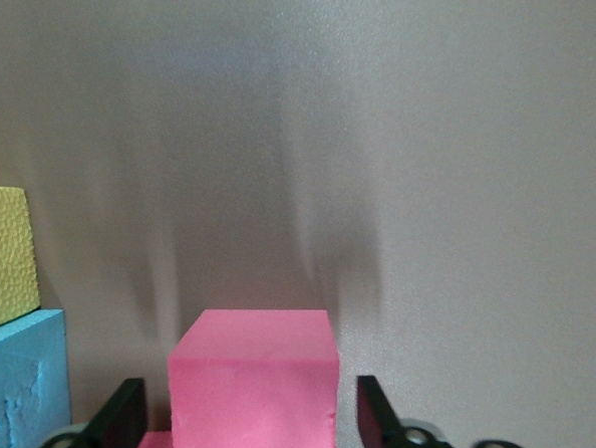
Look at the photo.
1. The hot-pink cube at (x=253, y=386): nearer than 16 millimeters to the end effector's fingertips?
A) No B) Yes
A) No
